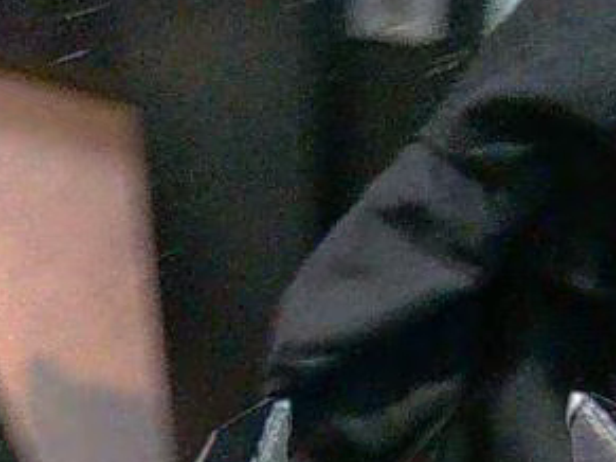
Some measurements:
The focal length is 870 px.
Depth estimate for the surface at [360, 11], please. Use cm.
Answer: 26 centimetres
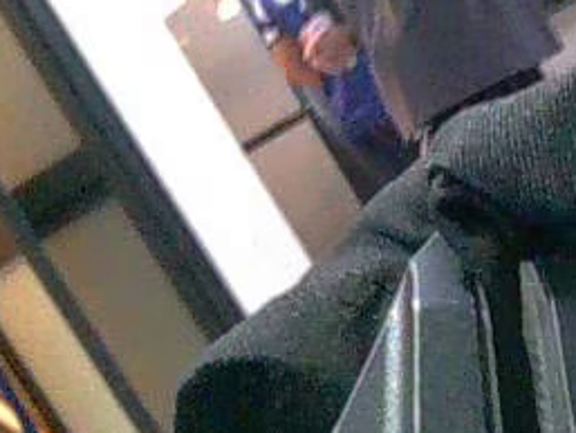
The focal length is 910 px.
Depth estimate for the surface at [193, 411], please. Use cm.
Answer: 11 centimetres
